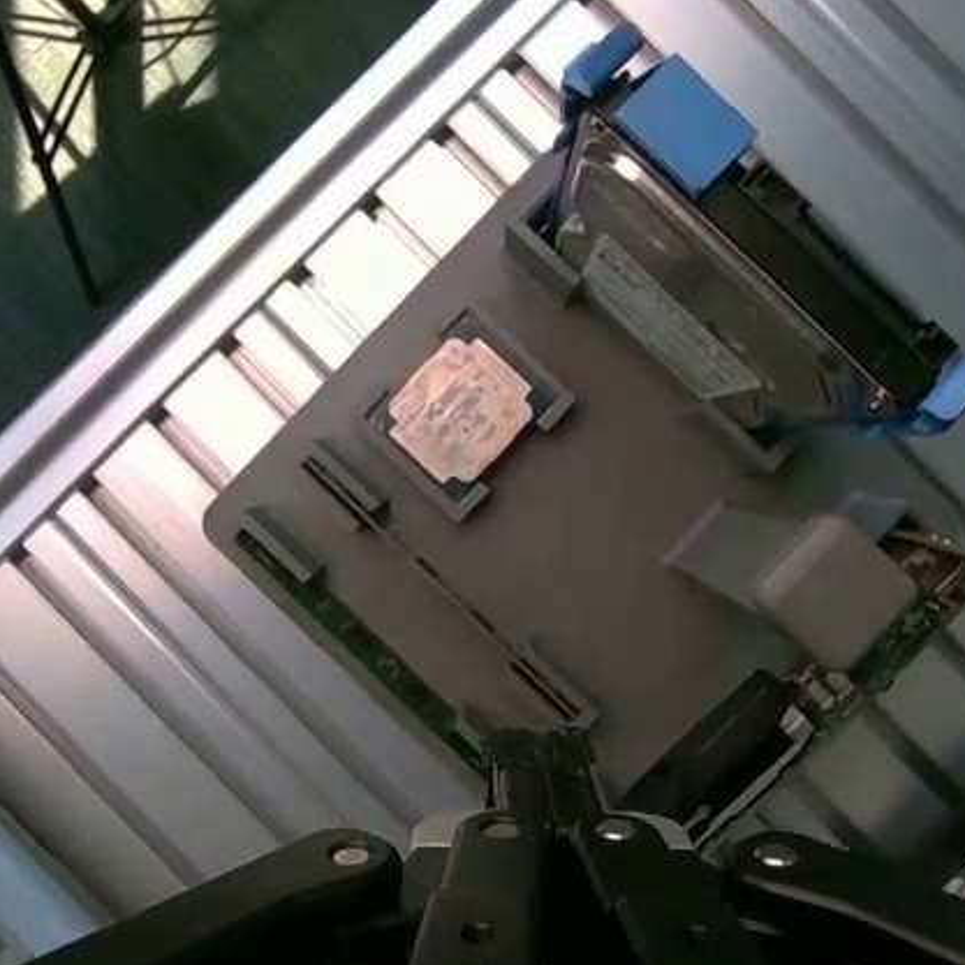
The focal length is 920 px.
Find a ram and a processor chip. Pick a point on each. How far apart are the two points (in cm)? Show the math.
Ram: pixel (445, 591), depth ≈ 33.3 cm
Processor chip: pixel (461, 408), depth ≈ 33.9 cm
Offset in the image plane ≈ 6.7 cm
Depth offset = 33.9 - 33.3 = 0.6 cm
Straight-line distance = sqrt(offset in the image plane^2 + depth offset^2) = sqrt(6.7^2 + 0.6^2) = 6.7 cm
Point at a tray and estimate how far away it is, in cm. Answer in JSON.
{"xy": [619, 487], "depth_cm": 35.0}
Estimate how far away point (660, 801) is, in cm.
29.4
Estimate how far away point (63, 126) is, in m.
1.19
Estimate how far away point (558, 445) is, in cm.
35.0
